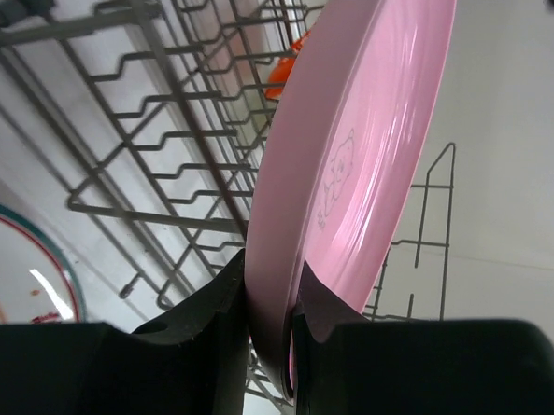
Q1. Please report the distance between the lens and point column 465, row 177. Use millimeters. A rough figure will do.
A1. 657 mm

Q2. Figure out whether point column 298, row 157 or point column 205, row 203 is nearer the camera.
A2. Point column 298, row 157

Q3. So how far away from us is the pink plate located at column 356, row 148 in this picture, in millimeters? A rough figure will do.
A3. 189 mm

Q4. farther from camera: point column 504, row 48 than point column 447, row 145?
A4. No

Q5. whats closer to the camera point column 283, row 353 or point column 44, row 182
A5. Point column 283, row 353

